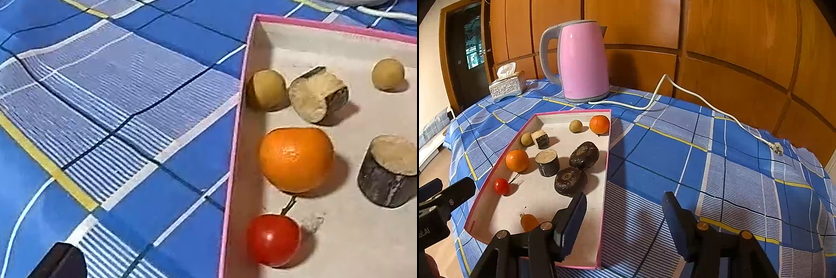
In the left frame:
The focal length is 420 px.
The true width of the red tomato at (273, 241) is 26 mm.
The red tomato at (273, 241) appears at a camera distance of 187 mm.
